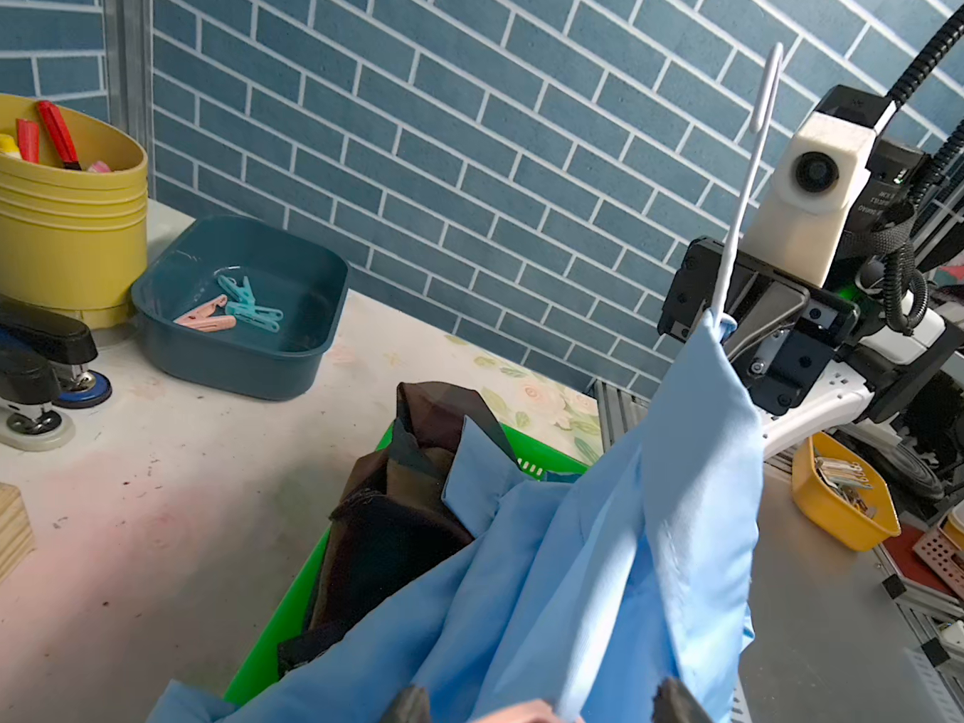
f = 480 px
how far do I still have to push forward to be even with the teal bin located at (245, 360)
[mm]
346 mm
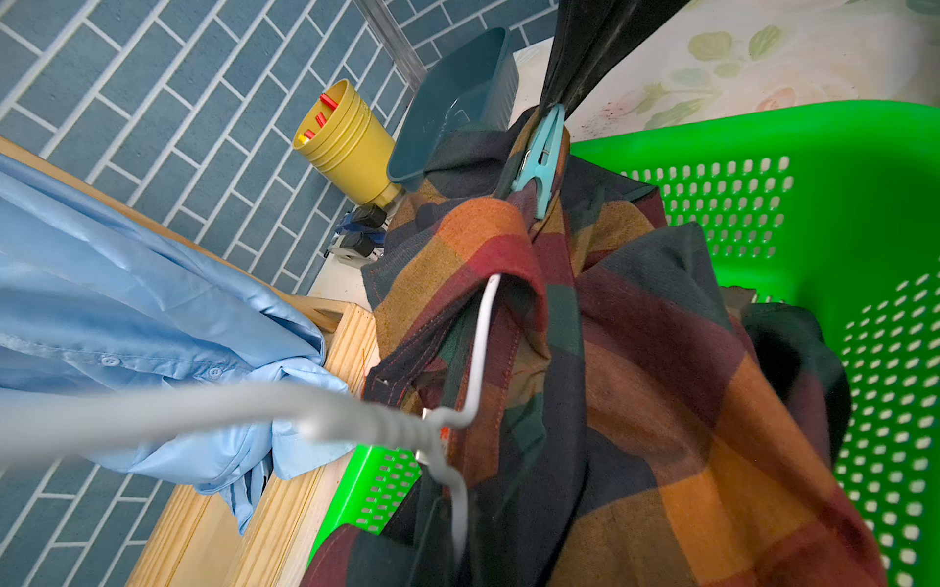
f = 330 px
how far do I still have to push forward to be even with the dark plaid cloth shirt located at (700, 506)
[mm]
12 mm
